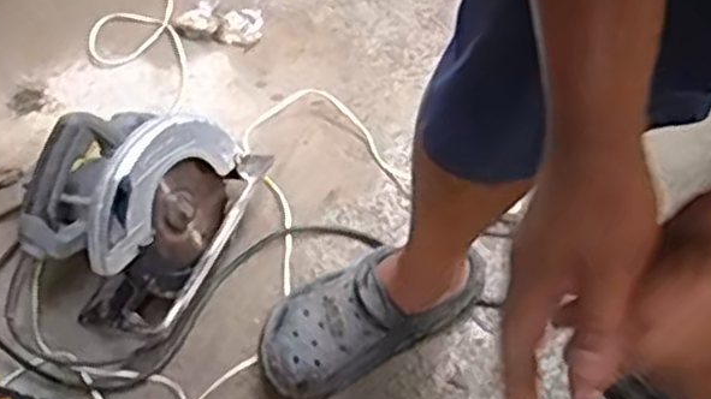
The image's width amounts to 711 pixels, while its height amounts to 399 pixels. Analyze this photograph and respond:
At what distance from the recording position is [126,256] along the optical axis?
0.89 meters

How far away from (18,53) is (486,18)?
3.102 feet

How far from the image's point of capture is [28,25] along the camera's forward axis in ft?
4.33

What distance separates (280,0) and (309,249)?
19.86 inches

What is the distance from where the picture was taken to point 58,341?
994mm

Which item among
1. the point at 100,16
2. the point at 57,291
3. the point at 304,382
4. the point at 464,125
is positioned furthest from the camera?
the point at 100,16

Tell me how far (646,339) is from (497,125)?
0.25 metres

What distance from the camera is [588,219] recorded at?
407 mm

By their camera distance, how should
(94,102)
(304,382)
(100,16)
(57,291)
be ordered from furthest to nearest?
1. (100,16)
2. (94,102)
3. (57,291)
4. (304,382)

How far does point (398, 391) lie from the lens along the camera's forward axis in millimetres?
974

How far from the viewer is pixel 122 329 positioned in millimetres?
958

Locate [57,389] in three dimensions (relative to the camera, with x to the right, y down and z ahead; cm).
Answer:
(-33.1, 20.9, 93.9)

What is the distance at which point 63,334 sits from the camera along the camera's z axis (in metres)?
1.00

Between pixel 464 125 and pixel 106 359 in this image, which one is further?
pixel 106 359

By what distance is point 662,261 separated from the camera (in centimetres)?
41.7

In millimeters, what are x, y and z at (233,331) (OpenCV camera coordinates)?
(-146, 156, 1013)

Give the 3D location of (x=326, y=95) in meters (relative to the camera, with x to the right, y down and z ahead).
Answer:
(-0.044, -0.159, 1.248)

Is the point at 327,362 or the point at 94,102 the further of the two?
the point at 94,102

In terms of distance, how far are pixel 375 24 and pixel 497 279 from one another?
508mm

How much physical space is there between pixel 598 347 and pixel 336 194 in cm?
73.6

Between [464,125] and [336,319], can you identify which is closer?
[464,125]

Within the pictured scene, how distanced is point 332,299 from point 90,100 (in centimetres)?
50.5

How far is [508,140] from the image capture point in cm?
63.4
